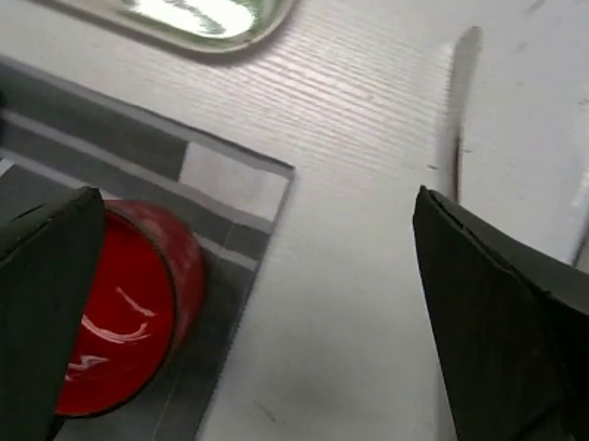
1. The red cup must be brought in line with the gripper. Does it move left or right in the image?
right
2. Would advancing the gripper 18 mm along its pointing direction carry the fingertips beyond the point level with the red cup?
no
